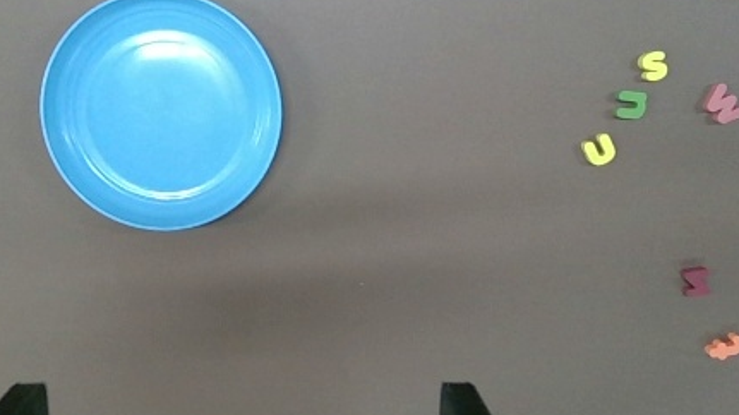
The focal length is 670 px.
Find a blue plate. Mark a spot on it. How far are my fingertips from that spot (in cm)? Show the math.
Where the fingertips would meet: at (246, 397), depth ≈ 16.4 cm
Blue plate: at (158, 100), depth ≈ 56.0 cm
Ahead = object depth - fingertip depth = 56.0 - 16.4 = 39.6 cm
Right of the fingertips ≈ -9.9 cm
Down from the fingertips ≈ -10.1 cm
Total distance = √(ahead² + right² + down²) = √(39.6² + (-9.9)² + (-10.1)²) = 42.0 cm
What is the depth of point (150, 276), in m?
0.587
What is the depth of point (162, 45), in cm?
55.4
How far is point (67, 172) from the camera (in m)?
0.554
